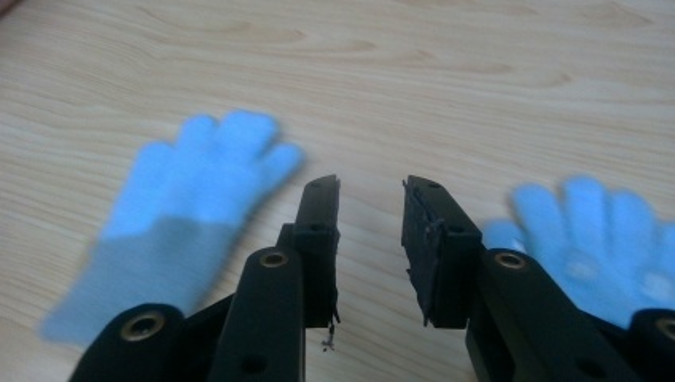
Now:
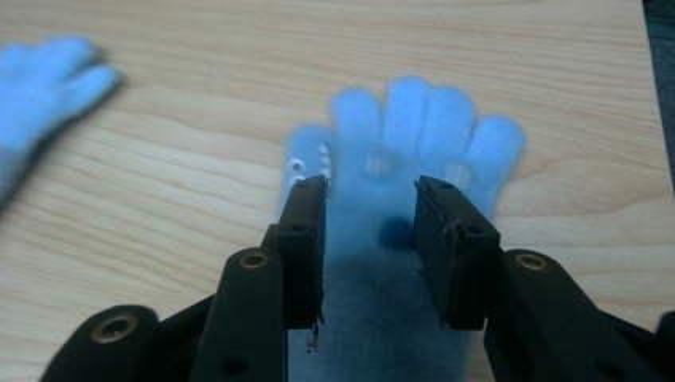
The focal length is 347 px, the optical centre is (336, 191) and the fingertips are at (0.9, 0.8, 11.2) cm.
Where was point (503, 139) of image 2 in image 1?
out of view
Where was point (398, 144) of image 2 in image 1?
[591, 247]
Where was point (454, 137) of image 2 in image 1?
[642, 244]
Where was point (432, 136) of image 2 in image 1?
[623, 242]
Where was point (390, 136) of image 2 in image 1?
[581, 238]
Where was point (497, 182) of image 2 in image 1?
out of view
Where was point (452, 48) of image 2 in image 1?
[613, 146]
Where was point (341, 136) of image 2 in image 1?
[532, 234]
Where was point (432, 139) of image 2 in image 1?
[624, 245]
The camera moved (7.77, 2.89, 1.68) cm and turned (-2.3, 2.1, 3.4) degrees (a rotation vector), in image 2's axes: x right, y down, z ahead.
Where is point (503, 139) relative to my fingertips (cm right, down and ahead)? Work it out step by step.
Match in image 1: out of view, so can't triangulate
Estimated depth ≈ 13.0 cm
Right of the camera = (x − centre x) × depth ÷ focal length = (503 − 336) × 13.0 ÷ 347 = 6.3 cm
Down from the camera = (y − centre y) × depth ÷ focal length = (139 − 191) × 13.0 ÷ 347 = -1.9 cm
From the fingertips = (right, down, depth) − fingertips = (6.3, -1.9, 13.0) − (0.9, 0.8, 11.2) = (5.4, -2.7, 1.8) cm
Between the fingers? no
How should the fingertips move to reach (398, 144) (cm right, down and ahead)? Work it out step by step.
Match in image 1: (591, 247)
Lens distortion: small
Without the rotation = (591, 247) rotated by (2.3, -2.1, -3.4) degrees = (573, 217)
Parallax in x = 573 − 398 = 175 px
Pixels from centre = 573 − 336 = 237 px
Depth = (focal length × move right − pixels from centre × move ahead) ÷ parallax = (347 × 7.77 − 237 × 1.68) ÷ 175 = (2696.19 − 398.16) ÷ 175 = 2298.03 ÷ 175 = 13.1 cm
Right of the camera = (x − centre x) × depth ÷ focal length = (398 − 336) × 13.1 ÷ 347 = 2.3 cm
Down from the camera = (y − centre y) × depth ÷ focal length = (144 − 191) × 13.1 ÷ 347 = -1.8 cm
From the fingertips = (right, down, depth) − fingertips = (2.3, -1.8, 13.1) − (0.9, 0.8, 11.2) = (1.4, -2.6, 1.9) cm
Between the fingers? no
